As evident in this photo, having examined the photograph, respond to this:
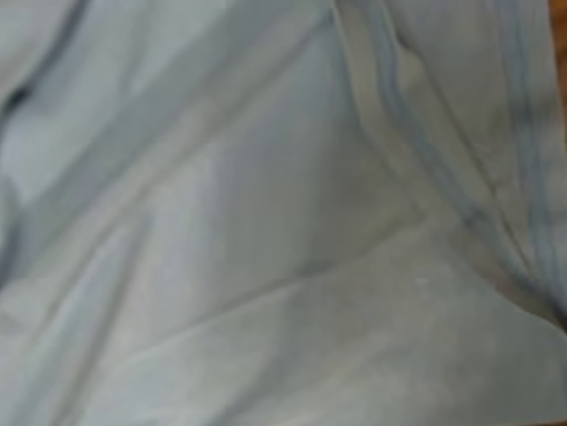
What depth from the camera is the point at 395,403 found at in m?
0.269

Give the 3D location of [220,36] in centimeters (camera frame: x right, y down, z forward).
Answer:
(-2.1, -5.6, 22.1)

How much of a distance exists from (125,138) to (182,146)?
20 millimetres

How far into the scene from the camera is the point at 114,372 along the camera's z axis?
0.272 metres

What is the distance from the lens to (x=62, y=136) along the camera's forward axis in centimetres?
23.6

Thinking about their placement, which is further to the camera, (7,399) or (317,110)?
(7,399)

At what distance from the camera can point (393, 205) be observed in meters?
0.239

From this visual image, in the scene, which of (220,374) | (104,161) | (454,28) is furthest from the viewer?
(220,374)

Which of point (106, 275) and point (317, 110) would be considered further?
point (106, 275)

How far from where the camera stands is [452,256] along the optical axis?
0.245 m

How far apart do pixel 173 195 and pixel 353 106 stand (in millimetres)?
69

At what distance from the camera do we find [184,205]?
0.799ft

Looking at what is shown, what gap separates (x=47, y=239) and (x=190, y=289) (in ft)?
0.187

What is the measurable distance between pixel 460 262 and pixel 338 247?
0.043 meters

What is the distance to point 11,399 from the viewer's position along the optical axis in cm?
27.2

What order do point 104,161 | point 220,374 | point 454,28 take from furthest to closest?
point 220,374 > point 104,161 > point 454,28

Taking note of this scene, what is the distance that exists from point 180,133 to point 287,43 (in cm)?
4.7

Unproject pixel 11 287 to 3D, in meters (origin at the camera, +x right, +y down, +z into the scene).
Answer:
(-0.105, 0.029, 0.254)

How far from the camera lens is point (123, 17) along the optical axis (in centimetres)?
22.1

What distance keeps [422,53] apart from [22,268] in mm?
162

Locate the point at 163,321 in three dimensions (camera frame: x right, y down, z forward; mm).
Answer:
(-47, 42, 262)

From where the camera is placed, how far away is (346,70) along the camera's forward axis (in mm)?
223
